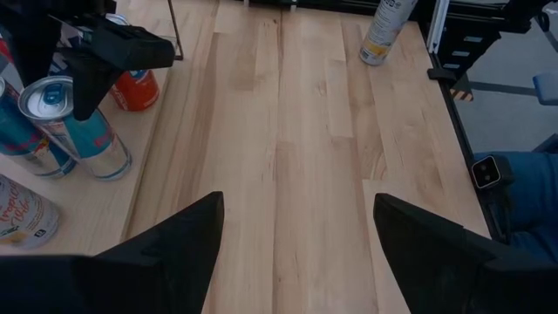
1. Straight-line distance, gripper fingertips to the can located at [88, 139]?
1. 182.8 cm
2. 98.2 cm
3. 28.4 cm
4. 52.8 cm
3
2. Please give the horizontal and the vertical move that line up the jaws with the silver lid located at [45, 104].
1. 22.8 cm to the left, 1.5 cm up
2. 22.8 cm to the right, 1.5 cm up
1
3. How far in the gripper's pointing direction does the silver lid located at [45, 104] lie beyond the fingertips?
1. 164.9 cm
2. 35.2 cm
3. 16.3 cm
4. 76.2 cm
3
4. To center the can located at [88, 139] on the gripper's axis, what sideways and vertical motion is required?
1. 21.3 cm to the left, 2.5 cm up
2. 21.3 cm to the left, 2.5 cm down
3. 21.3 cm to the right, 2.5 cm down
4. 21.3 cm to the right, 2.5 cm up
2
